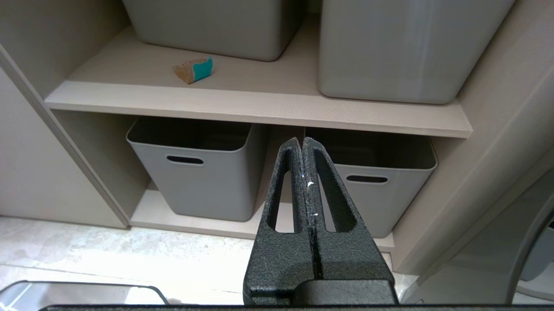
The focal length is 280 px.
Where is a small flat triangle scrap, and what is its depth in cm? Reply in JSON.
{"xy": [193, 70], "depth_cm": 49.8}
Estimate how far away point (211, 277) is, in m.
0.712
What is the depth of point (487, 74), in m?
0.405
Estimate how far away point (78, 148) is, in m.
0.557
